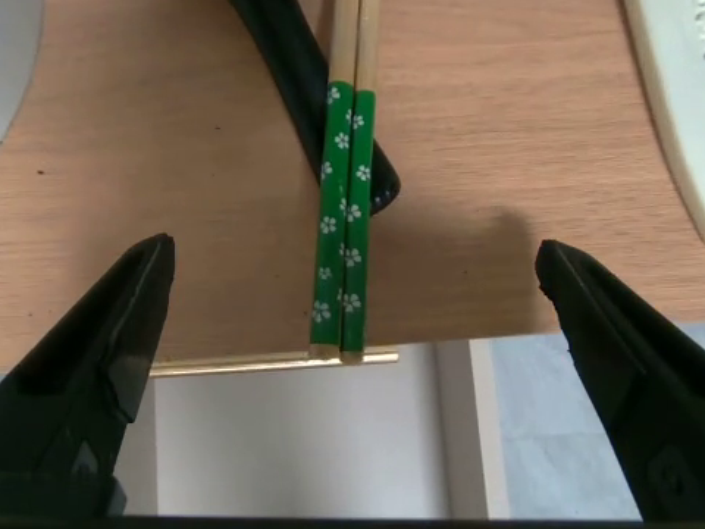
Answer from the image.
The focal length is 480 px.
- Relative to the camera, is the spot at (635, 406) nearer than the spot at (68, 140)? Reply YES or NO.
= YES.
- How distant is the spot at (382, 180) from the spot at (379, 398) in millimetres? No need to be exact. Number only.
= 455
- How far does the spot at (572, 188) lie from the point of view of this shot in millimetres? No need to be exact. Number only.
= 167
- The spot at (379, 398) — depth in millimetres? No need to be exact. Number only.
= 567
- Can you measure the spot at (68, 140) to the spot at (635, 406) in millimetres? No need to be exact. Number only.
= 176
- What's the distance from my viewpoint to the spot at (382, 180) in millimetres? No need to be exact. Number only.
= 152
- From the spot at (84, 263), how far is the spot at (110, 63) in millimetres? No need to be exact. Number only.
= 68
